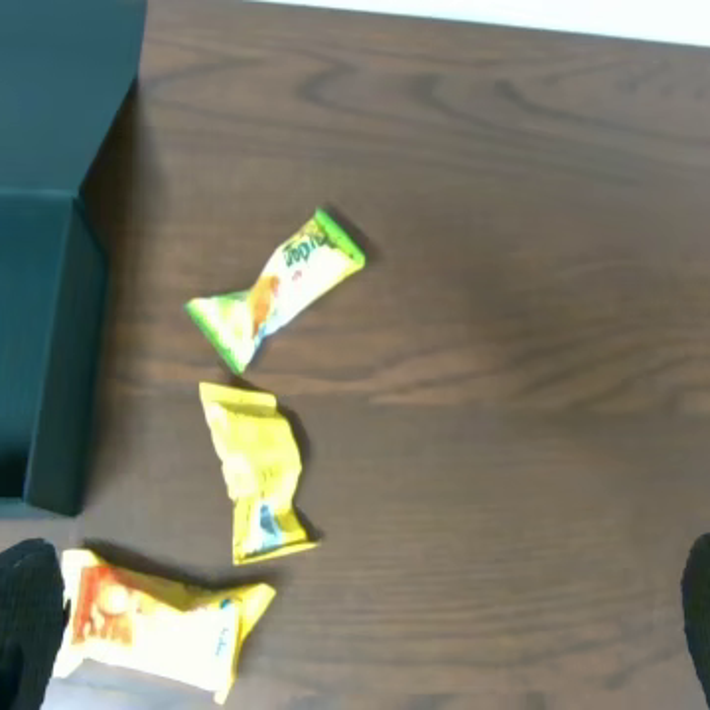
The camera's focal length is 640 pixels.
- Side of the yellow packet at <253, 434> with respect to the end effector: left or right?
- Left
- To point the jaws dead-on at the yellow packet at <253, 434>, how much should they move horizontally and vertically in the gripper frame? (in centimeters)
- 6.9 cm to the left and 13.7 cm down
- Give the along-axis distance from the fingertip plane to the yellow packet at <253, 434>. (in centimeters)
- 26.2 cm
